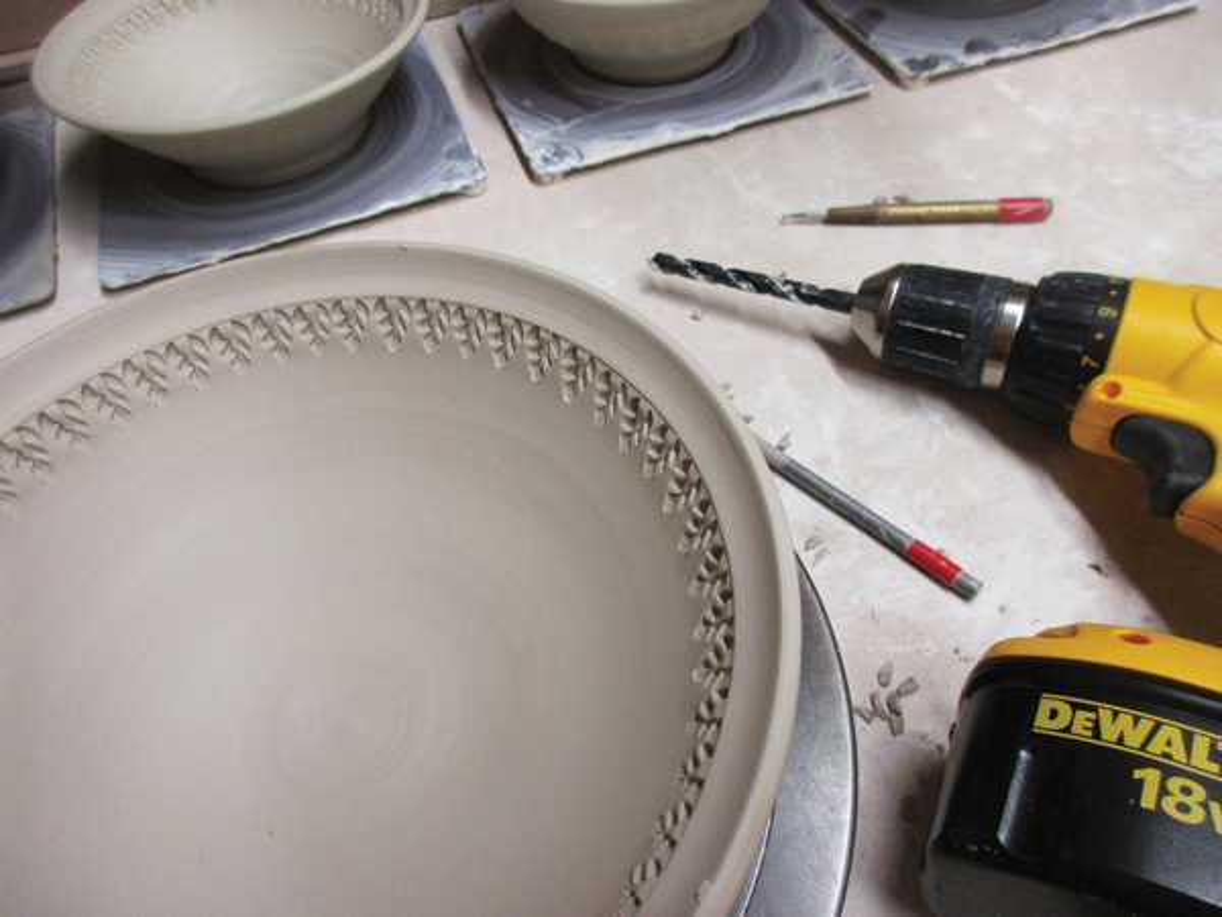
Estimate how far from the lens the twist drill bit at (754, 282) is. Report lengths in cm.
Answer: approximately 38.9 cm
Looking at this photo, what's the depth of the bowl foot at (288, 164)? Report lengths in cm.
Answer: approximately 43.7 cm
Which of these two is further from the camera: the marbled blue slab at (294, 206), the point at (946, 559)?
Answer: the marbled blue slab at (294, 206)
